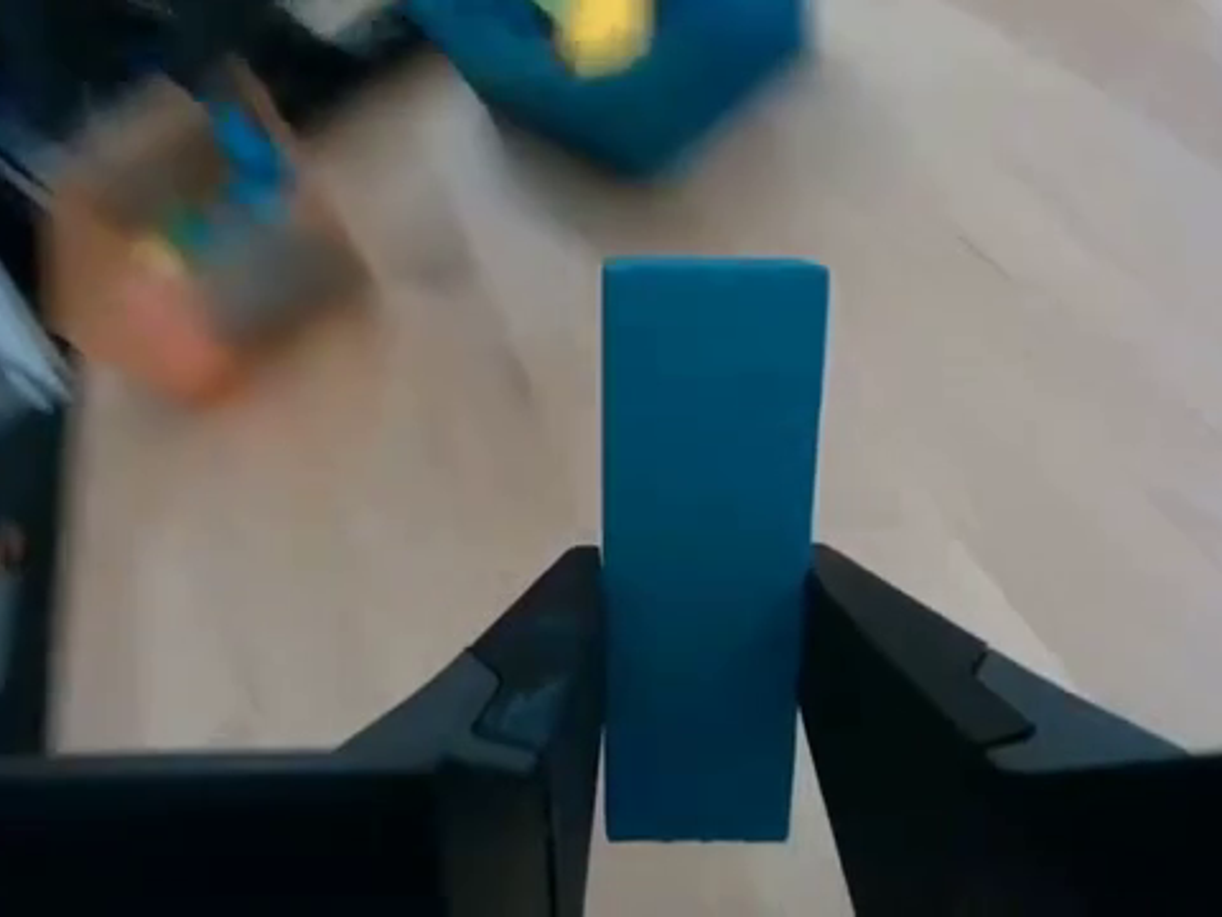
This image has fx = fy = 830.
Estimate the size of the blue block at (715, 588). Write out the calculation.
Actual size ≈ 7.0 cm
Opposite edges: (715, 261), (715, 839)
Size in the image = 839 − 261 = 578 px
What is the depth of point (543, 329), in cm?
35.0
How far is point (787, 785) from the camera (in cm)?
10.0
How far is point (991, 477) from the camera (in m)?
0.247
